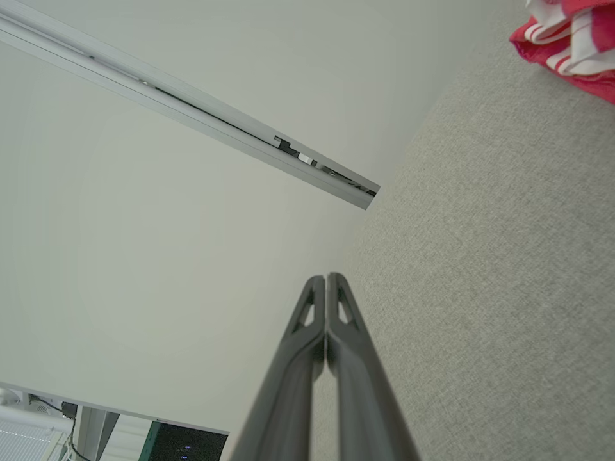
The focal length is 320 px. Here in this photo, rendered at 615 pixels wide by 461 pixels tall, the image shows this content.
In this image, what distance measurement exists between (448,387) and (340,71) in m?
0.595

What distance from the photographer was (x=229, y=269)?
31.46 inches

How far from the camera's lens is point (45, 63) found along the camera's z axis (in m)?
0.599

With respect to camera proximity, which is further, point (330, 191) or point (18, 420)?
point (18, 420)

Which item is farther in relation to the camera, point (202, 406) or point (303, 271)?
point (202, 406)

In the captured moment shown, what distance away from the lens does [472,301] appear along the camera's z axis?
18.8 cm

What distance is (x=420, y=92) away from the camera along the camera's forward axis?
63.7cm

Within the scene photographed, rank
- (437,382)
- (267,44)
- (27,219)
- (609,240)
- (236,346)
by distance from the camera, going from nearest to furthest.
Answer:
1. (609,240)
2. (437,382)
3. (267,44)
4. (27,219)
5. (236,346)

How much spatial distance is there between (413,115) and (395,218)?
41.6 cm

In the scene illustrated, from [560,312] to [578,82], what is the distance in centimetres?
13.8

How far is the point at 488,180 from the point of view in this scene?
221mm

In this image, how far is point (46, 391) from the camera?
3.090ft

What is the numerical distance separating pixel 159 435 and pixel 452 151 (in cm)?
198.2

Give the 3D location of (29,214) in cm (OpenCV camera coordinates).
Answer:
(-61.5, -3.6, 71.4)

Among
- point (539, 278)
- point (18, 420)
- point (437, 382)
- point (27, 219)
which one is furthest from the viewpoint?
point (18, 420)

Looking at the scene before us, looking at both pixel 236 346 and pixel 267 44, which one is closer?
pixel 267 44

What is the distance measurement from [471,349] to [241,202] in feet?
2.030

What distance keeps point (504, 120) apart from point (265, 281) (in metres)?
0.673

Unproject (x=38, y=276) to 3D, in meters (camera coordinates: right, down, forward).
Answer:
(-0.662, 0.115, 0.782)

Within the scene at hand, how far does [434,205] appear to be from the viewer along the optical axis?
0.881 ft

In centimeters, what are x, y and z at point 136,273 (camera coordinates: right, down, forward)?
(-42.5, 10.7, 79.2)

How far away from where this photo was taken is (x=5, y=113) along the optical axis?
0.627m

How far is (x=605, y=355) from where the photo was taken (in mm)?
116
